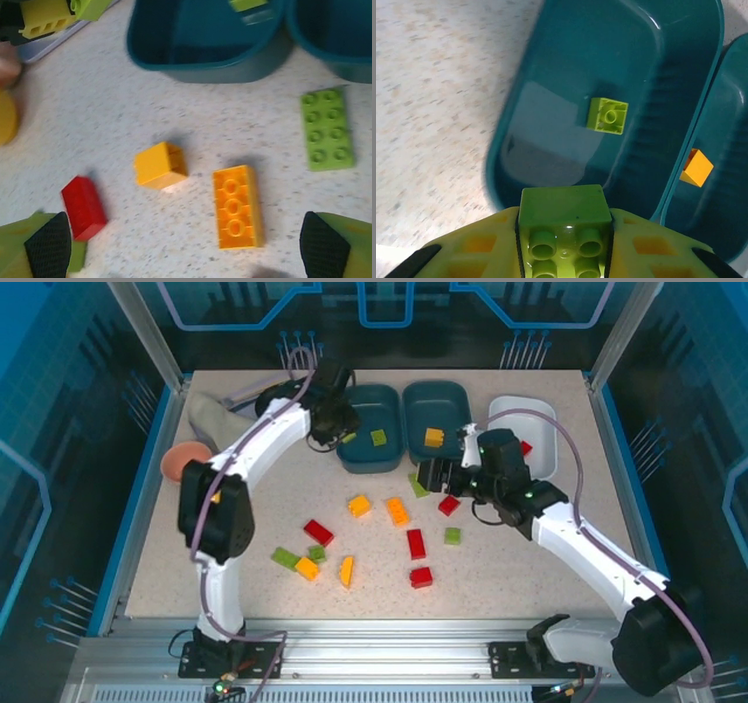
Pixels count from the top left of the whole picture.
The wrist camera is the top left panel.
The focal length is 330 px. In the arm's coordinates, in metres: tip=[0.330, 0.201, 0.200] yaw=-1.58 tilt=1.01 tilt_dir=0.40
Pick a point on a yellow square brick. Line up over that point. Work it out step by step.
Yellow square brick: pixel (160, 164)
Spot straight below the gripper: (321, 246)
Gap right in the image ≈ -0.123 m
Gap up in the image ≈ 0.072 m
Image right, in the arm's axes = (cos(yaw), sin(yaw)) = (cos(-1.58), sin(-1.58)) = (-0.009, -1.000)
Image up, in the arm's axes = (-sin(yaw), cos(yaw)) = (1.000, -0.009)
Move = gap right * image right + gap up * image up = -0.123 * (-0.009, -1.000) + 0.072 * (1.000, -0.009) = (0.073, 0.122) m
Goal = tip + move = (0.330, 0.201) + (0.073, 0.122) = (0.403, 0.323) m
Length of the move = sqrt(0.073^2 + 0.122^2) = 0.142 m
Lined up already (within 0.02 m)? 0.142 >= 0.02, so no
